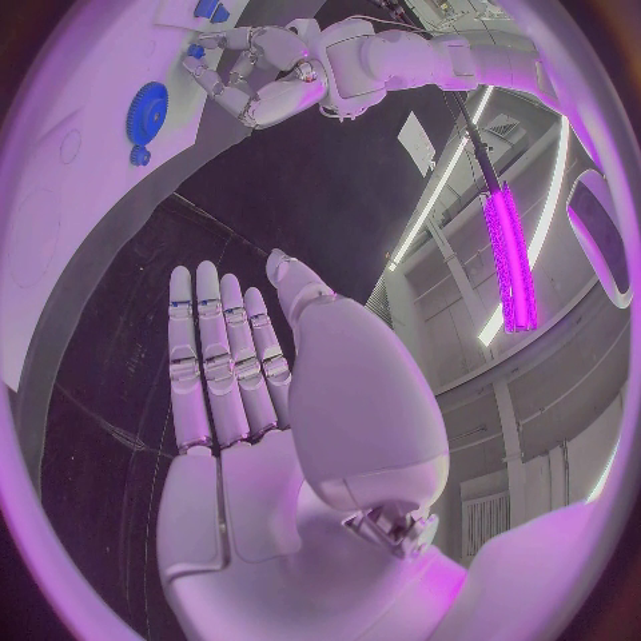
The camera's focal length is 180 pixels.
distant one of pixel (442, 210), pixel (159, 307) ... pixel (442, 210)
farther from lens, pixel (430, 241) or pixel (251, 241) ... pixel (430, 241)
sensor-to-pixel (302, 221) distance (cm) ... 86.6
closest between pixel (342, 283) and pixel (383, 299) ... pixel (342, 283)
